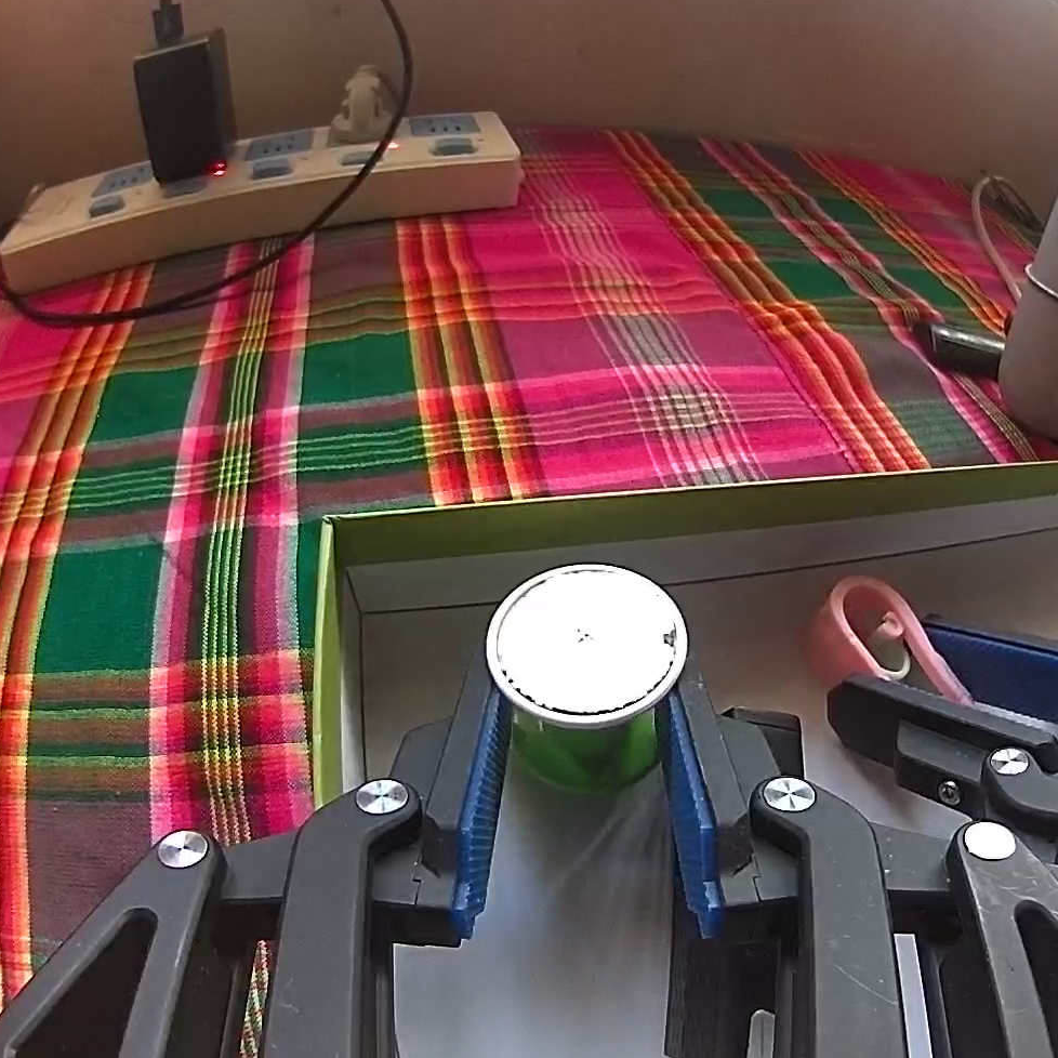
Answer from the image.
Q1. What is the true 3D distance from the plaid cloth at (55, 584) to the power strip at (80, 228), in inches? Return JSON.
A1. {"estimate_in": 7}

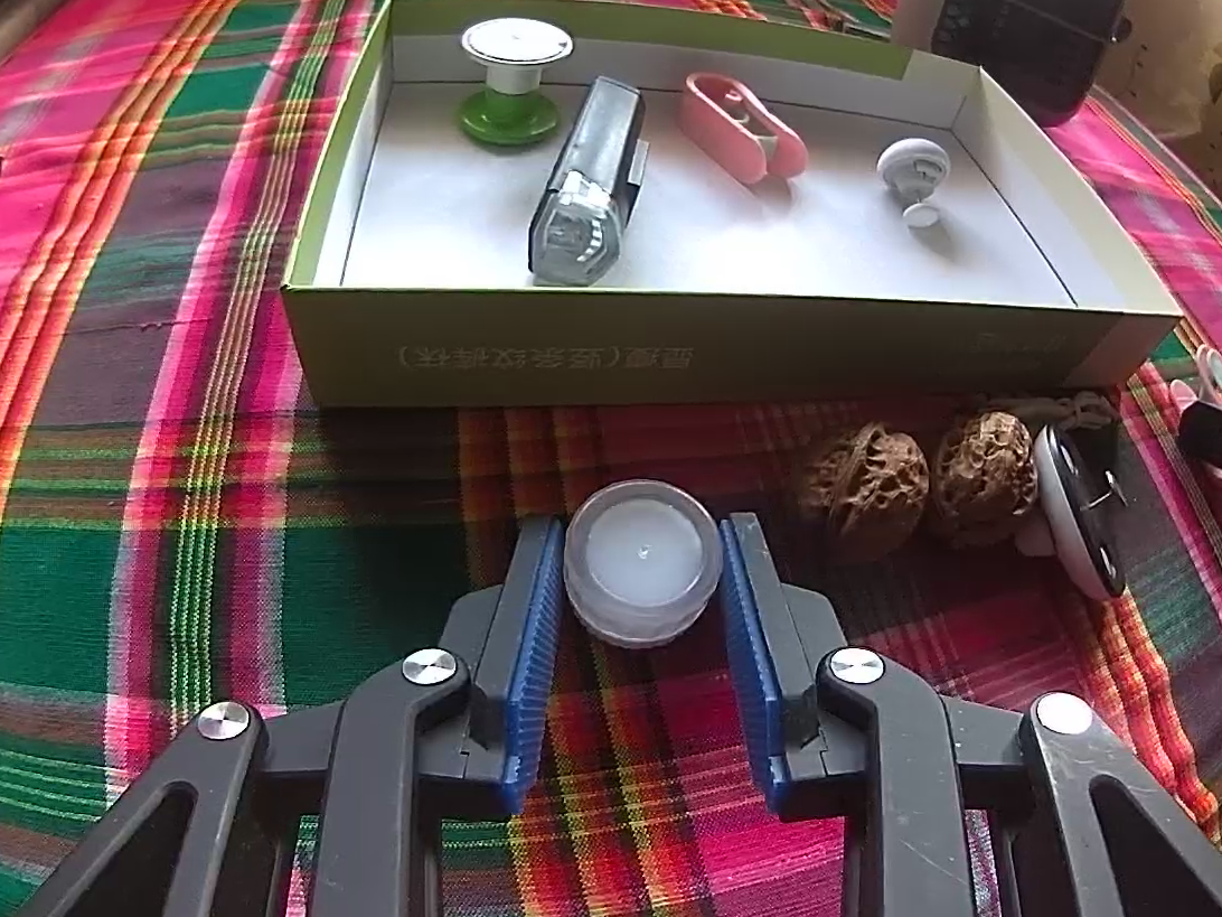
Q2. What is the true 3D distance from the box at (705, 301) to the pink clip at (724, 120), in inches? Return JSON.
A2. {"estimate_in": 4}

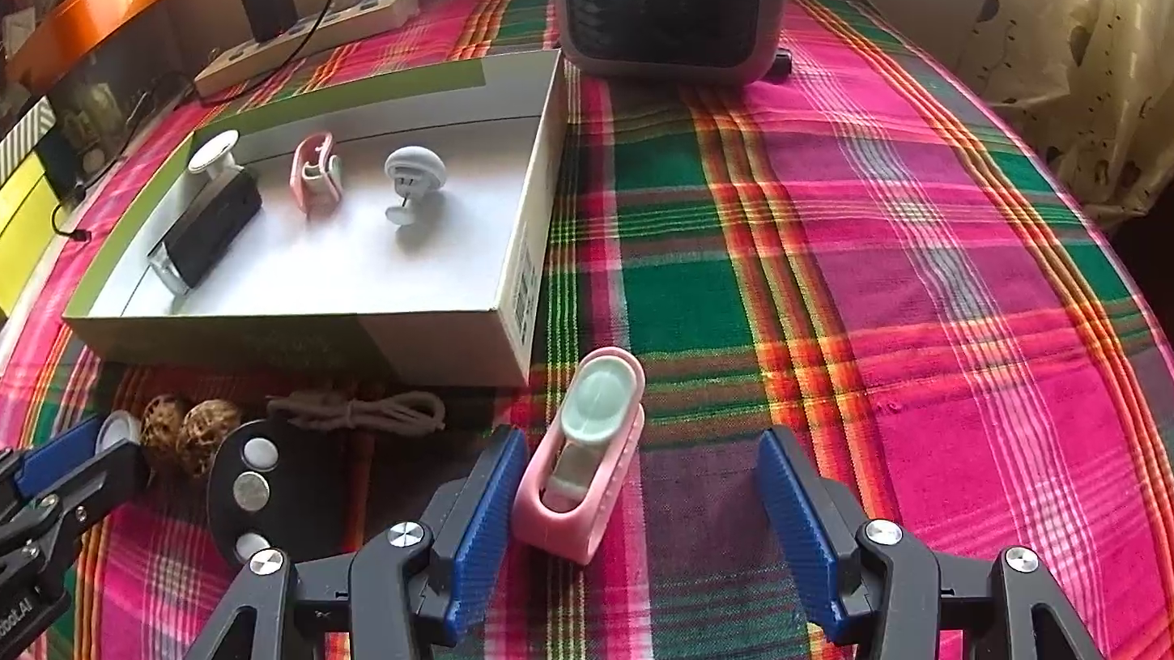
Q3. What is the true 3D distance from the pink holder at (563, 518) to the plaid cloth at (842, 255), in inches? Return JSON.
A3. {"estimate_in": 5}

